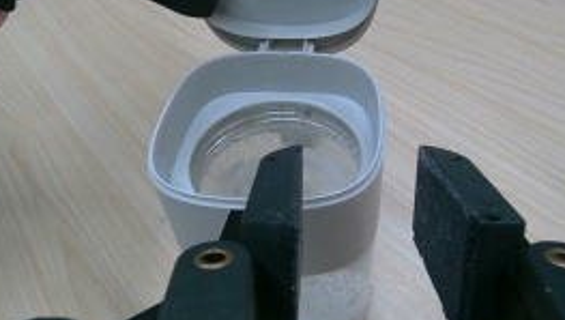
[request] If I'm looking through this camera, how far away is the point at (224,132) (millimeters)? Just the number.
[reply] 179
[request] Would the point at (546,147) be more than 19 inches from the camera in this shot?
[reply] No.
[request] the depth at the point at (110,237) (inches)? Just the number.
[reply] 10.0
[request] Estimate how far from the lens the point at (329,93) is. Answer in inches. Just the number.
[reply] 7.1
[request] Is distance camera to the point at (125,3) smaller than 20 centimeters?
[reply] No.
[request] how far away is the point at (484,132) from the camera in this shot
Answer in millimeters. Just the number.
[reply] 286
